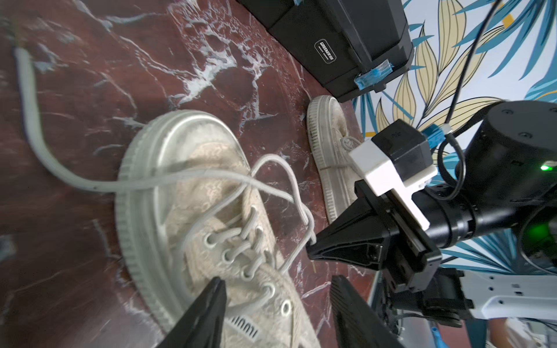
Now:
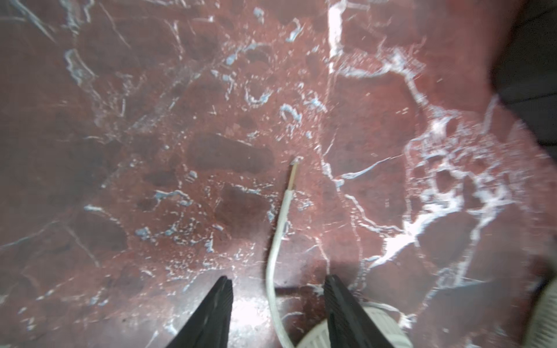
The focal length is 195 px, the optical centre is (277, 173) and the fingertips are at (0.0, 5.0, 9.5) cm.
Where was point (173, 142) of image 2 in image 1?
out of view
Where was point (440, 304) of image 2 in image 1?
[251, 131]
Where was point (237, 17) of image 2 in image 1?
out of view
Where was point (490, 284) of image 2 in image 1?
[278, 117]
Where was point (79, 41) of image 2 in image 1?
out of view
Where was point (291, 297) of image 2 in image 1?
[98, 130]
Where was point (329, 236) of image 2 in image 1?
[119, 73]
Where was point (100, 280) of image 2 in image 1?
out of view
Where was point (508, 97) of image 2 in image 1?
out of view
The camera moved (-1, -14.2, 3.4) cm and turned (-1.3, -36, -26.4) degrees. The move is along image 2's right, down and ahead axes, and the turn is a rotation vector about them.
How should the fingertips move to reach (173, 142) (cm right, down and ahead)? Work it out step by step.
In image 1: out of view, so can't triangulate
Estimated depth ≈ 11.5 cm
Right of the camera = (x - centre x) * depth / focal length = (173 - 277) * 11.5 / 195 = -6.1 cm
Down from the camera = (y - centre y) * depth / focal length = (142 - 173) * 11.5 / 195 = -1.8 cm
From the fingertips = (right, down, depth) - fingertips = (-6.1, -1.8, 11.5) - (0.0, 5.0, 9.5) = (-6.1, -6.8, 2.0) cm
Between the fingers? no
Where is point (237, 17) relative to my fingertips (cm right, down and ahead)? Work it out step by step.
In image 1: out of view, so can't triangulate
Estimated depth ≈ 12.3 cm
Right of the camera ≈ -2.5 cm
Down from the camera ≈ -9.2 cm
From the fingertips = (right, down, depth) - fingertips = (-2.5, -9.2, 12.3) - (0.0, 5.0, 9.5) = (-2.5, -14.2, 2.8) cm
Between the fingers? no
